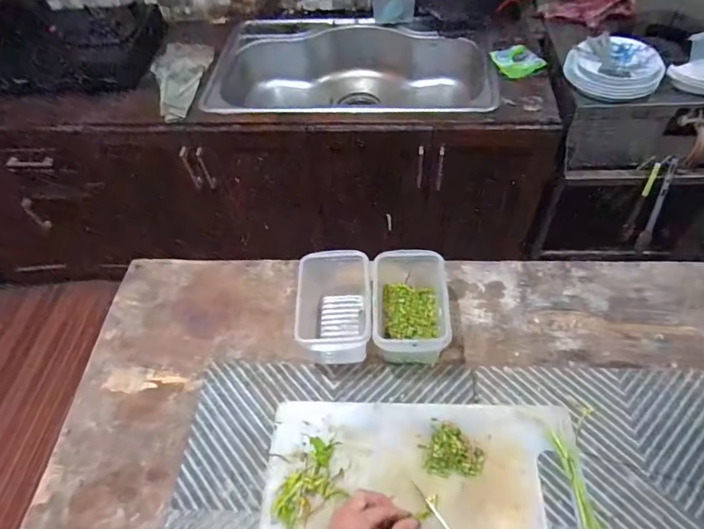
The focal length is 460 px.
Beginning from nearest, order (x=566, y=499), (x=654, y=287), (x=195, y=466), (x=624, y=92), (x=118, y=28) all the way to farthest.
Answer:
(x=566, y=499) < (x=195, y=466) < (x=654, y=287) < (x=624, y=92) < (x=118, y=28)

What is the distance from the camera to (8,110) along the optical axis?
1683mm

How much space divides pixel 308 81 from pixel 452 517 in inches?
57.12

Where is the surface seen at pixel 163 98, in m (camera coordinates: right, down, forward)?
(-0.561, -0.495, 1.373)

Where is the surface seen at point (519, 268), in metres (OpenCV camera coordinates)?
(0.283, 0.007, 0.758)

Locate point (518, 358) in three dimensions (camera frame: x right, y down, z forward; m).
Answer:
(0.247, 0.140, 0.669)

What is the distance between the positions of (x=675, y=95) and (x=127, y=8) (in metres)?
1.708

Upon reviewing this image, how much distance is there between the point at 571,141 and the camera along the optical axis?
1.198 metres

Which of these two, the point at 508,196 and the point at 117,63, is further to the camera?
the point at 117,63

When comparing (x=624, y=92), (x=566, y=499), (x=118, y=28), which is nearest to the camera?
(x=566, y=499)

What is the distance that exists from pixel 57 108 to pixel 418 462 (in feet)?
6.047

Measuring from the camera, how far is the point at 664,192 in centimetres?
120.2

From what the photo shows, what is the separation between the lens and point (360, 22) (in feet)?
4.924

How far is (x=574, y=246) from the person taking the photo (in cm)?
131.6

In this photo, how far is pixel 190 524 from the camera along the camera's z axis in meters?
0.580

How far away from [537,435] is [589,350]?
16.2 centimetres

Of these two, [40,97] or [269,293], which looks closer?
[269,293]

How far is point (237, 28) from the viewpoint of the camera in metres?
1.551

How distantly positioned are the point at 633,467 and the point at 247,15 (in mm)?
1710

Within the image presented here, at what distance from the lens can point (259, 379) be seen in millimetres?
681

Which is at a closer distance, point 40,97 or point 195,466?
point 195,466

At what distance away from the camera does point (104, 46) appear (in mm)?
1664

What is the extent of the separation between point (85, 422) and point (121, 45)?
147.0 cm
